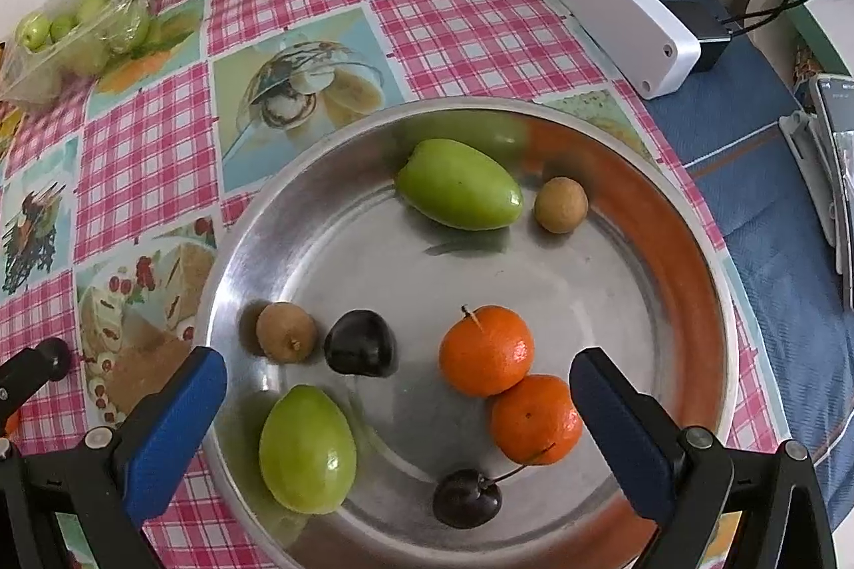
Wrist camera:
How wide must the gripper open to fit around the dark plum at (361, 343)?
Answer: Around 0.030 m
Give the 3D distance separating the cherry at (465, 497) and the white power box at (627, 20).
Answer: Around 0.264 m
What's the depth of the tray at (684, 203) in this frame?
Answer: Around 0.149 m
